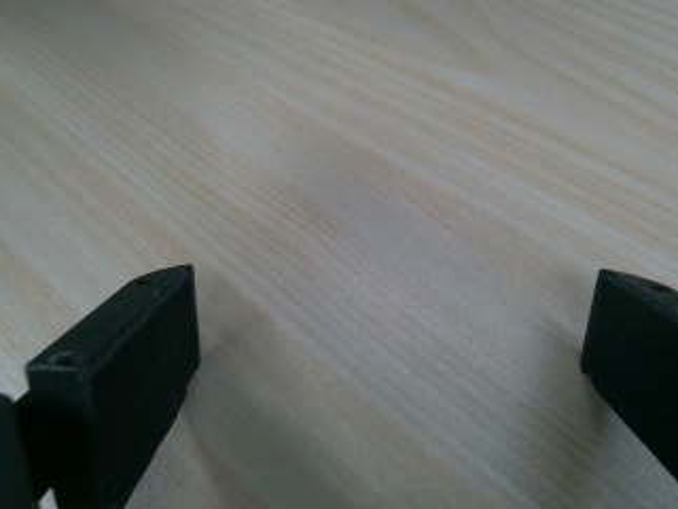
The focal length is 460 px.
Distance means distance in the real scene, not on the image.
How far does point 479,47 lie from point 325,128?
6.1 cm

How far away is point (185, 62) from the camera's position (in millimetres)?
148

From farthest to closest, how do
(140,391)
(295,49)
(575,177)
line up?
(295,49) > (575,177) > (140,391)

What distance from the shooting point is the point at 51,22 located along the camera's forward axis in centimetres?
15.9

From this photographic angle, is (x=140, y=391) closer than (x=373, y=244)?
Yes

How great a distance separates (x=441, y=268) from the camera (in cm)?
11.3

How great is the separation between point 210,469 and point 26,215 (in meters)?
0.083

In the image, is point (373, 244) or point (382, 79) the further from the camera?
point (382, 79)

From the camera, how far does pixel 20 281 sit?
0.113 m

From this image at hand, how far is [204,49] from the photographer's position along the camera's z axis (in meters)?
0.151

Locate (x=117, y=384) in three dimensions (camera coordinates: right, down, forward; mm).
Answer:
(-29, 17, 61)

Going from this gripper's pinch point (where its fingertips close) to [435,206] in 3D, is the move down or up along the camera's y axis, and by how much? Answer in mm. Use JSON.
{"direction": "up", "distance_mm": 19}

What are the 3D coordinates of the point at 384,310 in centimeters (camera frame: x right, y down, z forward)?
(1.1, 1.3, 10.8)

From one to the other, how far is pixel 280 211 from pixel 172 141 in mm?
41

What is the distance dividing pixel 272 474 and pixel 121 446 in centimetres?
3.9

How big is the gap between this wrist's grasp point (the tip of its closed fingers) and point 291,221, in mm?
28

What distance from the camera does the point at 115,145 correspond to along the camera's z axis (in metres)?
0.132

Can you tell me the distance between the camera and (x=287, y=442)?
9.5 cm

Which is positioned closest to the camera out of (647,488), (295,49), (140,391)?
(140,391)

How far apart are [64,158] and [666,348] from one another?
0.147 meters

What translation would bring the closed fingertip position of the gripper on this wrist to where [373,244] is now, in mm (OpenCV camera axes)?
(-1, -9, 4)

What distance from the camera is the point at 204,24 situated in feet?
0.515

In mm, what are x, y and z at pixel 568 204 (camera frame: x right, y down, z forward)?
(61, -13, 121)

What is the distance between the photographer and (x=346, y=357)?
10.3 centimetres

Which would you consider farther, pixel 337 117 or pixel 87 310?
pixel 337 117

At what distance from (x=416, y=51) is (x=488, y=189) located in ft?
0.187

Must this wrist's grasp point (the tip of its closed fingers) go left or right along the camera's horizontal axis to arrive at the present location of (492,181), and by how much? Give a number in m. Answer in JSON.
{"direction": "right", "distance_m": 0.032}
